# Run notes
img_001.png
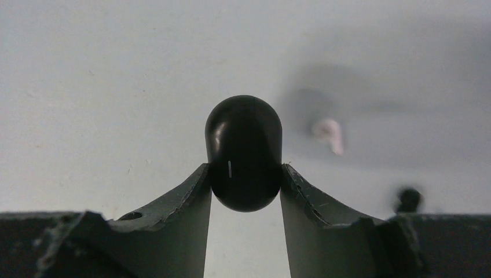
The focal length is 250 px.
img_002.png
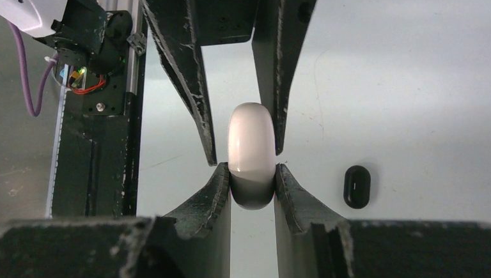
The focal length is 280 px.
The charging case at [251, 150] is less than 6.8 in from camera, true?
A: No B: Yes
B
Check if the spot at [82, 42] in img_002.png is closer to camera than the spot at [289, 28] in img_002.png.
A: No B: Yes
A
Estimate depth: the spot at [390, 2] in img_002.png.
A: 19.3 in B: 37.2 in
A
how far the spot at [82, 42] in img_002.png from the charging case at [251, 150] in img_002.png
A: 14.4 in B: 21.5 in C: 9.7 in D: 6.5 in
A
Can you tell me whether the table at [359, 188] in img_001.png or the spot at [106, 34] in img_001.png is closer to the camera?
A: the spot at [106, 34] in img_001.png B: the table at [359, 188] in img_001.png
A
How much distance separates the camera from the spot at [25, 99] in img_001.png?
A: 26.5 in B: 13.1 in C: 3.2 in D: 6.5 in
D
